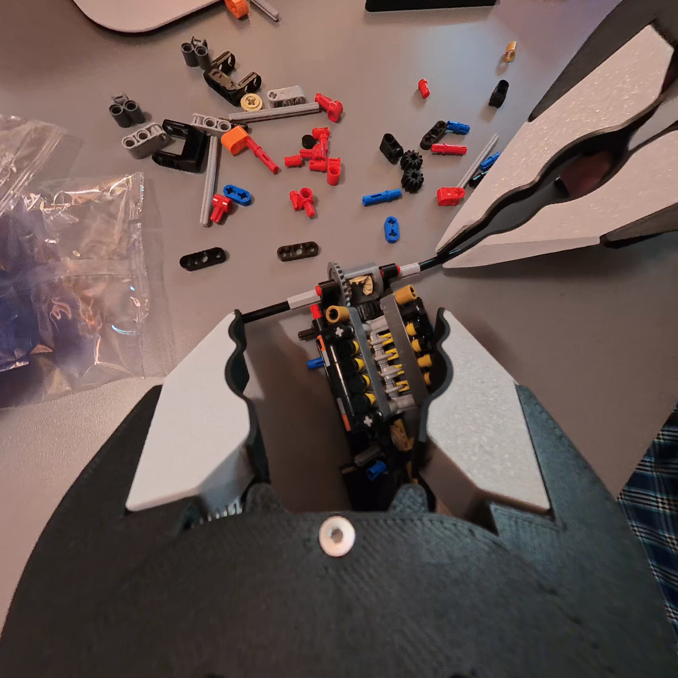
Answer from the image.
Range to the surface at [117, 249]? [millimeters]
145 millimeters
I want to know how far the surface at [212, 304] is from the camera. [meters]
0.152 meters
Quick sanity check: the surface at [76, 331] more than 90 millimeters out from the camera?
yes
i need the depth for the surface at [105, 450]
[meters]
0.068 meters
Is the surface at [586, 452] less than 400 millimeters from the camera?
yes
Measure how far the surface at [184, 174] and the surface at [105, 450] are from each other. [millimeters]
156 millimeters
